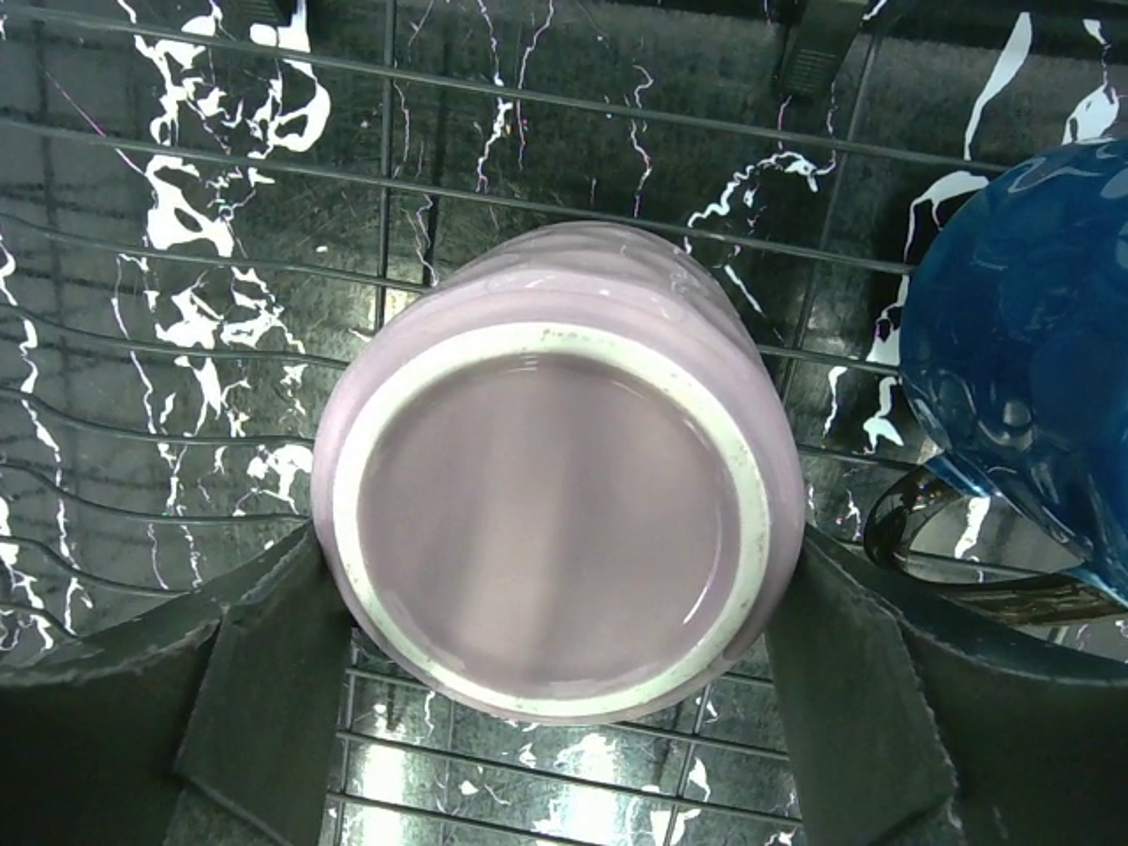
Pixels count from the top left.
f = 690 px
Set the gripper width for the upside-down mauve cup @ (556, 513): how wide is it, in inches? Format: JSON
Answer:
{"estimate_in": 3.1}
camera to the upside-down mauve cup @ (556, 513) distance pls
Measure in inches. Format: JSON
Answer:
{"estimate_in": 4.3}
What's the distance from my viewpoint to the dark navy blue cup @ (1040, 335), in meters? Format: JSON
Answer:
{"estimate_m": 0.121}
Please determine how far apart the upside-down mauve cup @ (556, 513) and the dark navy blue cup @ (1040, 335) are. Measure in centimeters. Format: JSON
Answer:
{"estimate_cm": 9.2}
